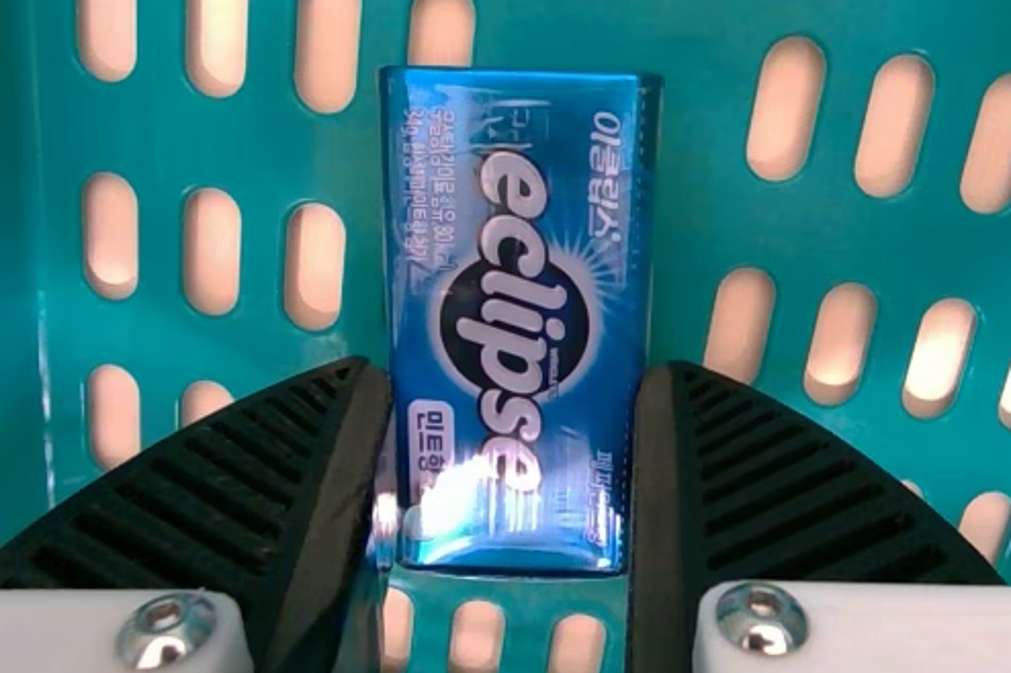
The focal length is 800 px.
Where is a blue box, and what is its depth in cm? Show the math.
Pixel: (518, 172)
Opposite edges: (504, 570), (521, 72)
Apparent size = √((521 − 504)² + (570 − 72)²) = 498 px
Physical size ≈ 7.4 cm
Distance from the camera = focal length × physical size ÷ apparent size = 800 × 7.4 ÷ 498 = 11.9 cm
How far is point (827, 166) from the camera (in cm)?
13.2
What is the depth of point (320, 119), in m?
0.131
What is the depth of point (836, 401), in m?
0.143
